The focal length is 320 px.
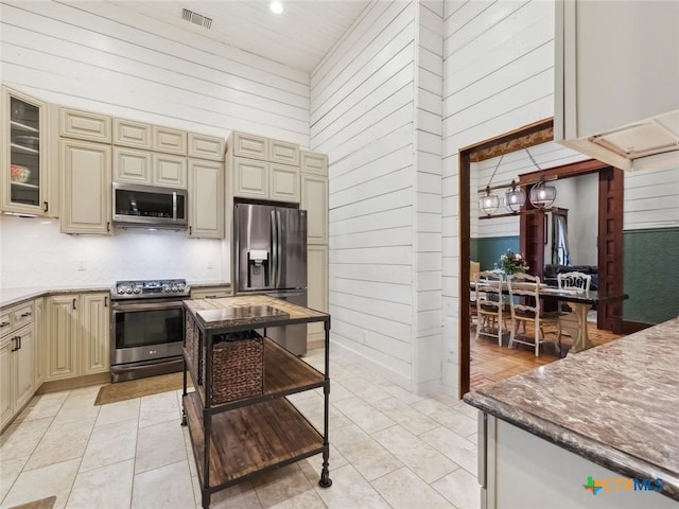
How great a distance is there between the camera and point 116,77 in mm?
3771

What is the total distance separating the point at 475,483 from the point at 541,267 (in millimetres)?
5828

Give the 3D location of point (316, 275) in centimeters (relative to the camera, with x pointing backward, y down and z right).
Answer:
(-439, 29, -32)

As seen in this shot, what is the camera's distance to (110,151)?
11.2ft

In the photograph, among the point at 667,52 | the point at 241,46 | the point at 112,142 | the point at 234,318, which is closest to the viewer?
the point at 667,52

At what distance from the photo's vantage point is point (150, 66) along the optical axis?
396cm

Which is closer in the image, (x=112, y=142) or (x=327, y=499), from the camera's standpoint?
(x=327, y=499)

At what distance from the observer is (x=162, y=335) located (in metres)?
3.43

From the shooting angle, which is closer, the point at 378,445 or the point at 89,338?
the point at 378,445

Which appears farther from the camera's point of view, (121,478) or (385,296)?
(385,296)

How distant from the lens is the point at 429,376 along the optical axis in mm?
3047

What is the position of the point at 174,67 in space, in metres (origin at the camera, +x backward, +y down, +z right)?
(-4.11, -2.44, -2.15)

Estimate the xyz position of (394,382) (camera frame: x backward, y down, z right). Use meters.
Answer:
(-3.24, 1.31, 0.56)

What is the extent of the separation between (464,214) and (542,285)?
222 centimetres

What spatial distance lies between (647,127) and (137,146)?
13.8ft

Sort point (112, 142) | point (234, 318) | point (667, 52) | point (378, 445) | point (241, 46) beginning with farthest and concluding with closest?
point (241, 46)
point (112, 142)
point (378, 445)
point (234, 318)
point (667, 52)

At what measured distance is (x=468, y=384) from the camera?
2.98 m

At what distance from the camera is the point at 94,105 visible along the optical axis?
365 centimetres

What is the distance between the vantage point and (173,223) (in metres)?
3.67

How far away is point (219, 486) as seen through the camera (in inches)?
62.1

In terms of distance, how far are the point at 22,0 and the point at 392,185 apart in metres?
4.33

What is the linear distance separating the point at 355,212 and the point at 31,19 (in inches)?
159

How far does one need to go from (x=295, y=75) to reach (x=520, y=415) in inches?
213
